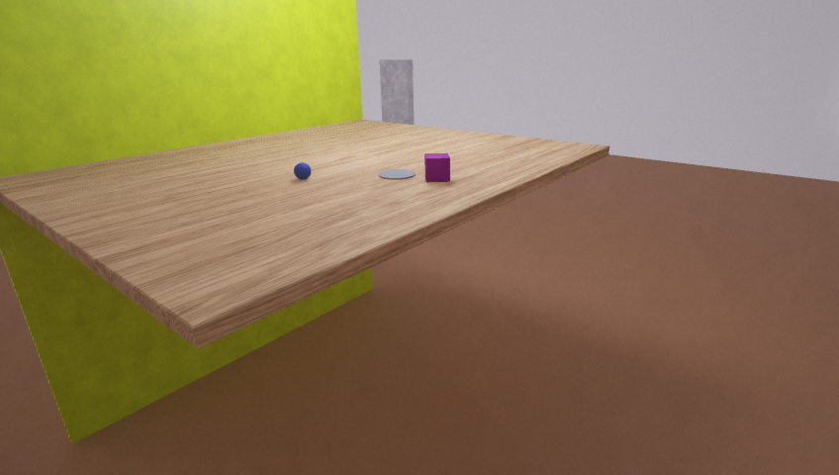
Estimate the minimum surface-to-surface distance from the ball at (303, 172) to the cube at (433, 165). approximately 0.266 m
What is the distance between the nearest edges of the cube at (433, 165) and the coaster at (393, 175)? approximately 0.025 m
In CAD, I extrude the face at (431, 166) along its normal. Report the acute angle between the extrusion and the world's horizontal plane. approximately 0°
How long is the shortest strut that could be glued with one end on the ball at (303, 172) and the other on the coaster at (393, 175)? approximately 0.157 m
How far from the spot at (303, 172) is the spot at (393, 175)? approximately 0.208 m
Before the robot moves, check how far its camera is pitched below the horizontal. approximately 22°
